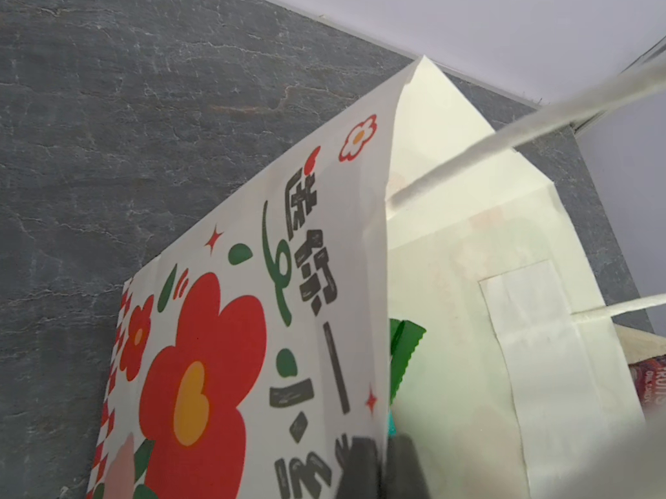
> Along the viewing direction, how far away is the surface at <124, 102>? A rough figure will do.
About 0.42 m.
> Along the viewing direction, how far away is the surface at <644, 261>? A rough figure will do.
About 0.74 m.
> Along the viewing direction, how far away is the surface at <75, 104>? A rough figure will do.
About 0.40 m.
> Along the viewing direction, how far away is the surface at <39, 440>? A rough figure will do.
About 0.30 m.
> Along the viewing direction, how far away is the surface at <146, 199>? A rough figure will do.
About 0.39 m.
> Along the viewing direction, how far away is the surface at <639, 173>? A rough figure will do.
About 0.74 m.
